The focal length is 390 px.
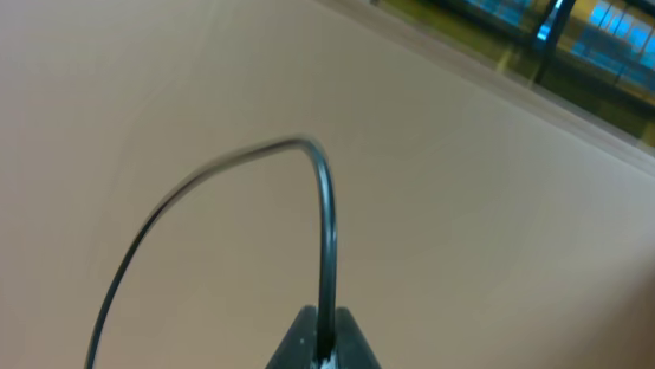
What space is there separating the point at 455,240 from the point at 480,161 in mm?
145

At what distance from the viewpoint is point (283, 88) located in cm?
57.3

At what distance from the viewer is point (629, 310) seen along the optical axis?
2.569 ft

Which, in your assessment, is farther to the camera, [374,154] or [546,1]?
[546,1]

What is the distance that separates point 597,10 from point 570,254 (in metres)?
2.721

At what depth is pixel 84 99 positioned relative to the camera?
0.519 meters

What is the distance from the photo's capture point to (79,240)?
54.7cm

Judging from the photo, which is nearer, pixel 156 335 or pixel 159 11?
pixel 159 11

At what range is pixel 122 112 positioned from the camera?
53.2cm

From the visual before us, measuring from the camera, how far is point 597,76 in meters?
2.713

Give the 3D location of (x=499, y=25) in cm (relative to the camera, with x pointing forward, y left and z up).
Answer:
(263.3, -118.5, 109.5)

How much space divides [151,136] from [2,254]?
0.862 feet

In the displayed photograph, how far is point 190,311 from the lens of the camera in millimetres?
596

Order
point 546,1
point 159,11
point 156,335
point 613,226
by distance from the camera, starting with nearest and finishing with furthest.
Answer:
1. point 159,11
2. point 156,335
3. point 613,226
4. point 546,1

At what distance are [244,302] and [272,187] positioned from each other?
0.628 ft

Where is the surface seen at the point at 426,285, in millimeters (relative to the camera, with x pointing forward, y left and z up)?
(676, -175, -180)

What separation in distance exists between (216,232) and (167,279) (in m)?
0.104

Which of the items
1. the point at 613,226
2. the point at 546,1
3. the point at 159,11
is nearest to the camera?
the point at 159,11

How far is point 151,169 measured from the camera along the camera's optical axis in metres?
0.552

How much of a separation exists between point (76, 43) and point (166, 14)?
12.2 centimetres

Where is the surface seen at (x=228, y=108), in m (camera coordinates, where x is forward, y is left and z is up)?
(0.560, 0.144, 0.111)

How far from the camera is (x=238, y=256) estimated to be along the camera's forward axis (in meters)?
0.598

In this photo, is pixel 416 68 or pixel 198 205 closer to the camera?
pixel 198 205
